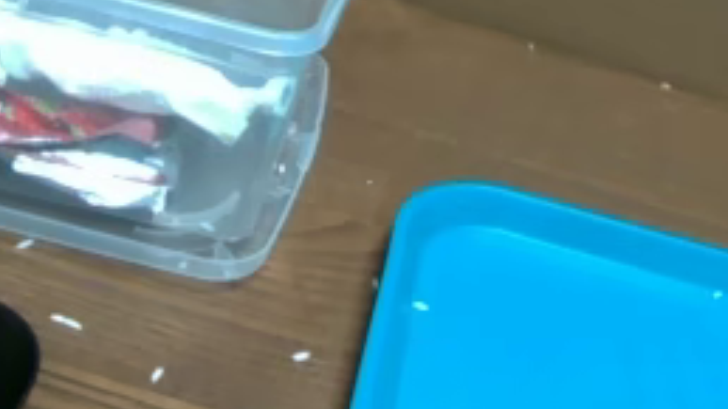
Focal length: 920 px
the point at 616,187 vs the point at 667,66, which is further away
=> The point at 667,66
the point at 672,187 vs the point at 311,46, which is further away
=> The point at 672,187
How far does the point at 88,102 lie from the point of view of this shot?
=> Roughly 369 mm
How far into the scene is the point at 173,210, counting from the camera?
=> Roughly 361 mm
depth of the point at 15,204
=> Roughly 351 mm
